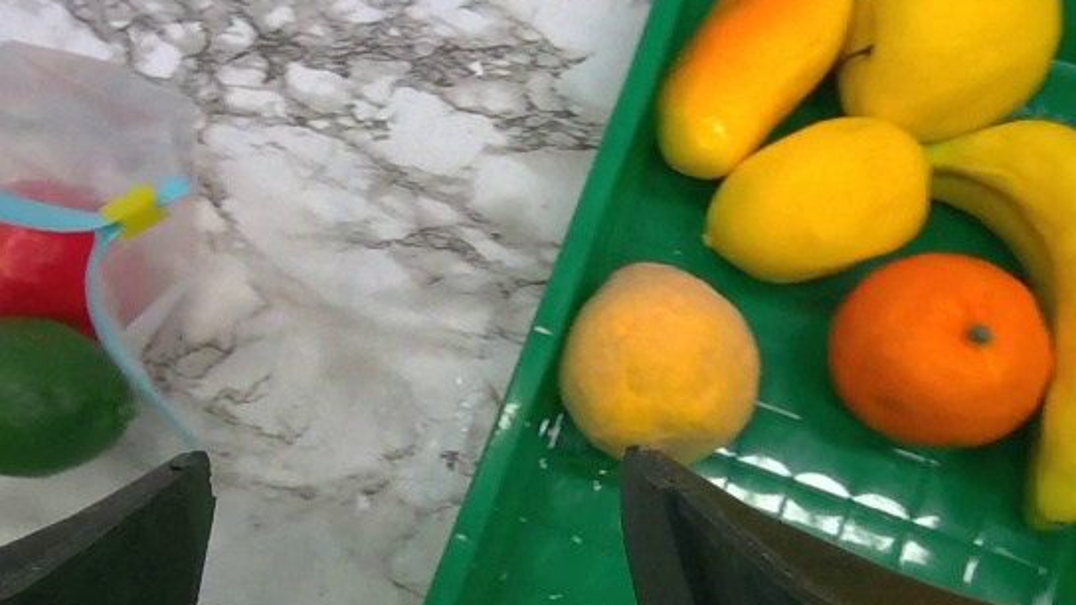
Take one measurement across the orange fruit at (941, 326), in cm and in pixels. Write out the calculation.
True size ≈ 7.2 cm
Edge pixels: (941, 254), (941, 445)
Apparent size = 445 - 254 = 191 px
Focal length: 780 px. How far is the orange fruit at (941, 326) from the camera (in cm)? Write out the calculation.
Depth = focal length · true size / apparent size = 780 · 7.2 / 191 = 29.4 cm
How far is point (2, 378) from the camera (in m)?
0.253
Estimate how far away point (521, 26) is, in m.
0.393
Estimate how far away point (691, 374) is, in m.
0.277
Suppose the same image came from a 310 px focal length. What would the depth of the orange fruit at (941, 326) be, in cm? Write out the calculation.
Depth = focal length · true size / apparent size = 310 · 7.2 / 191 = 11.7 cm
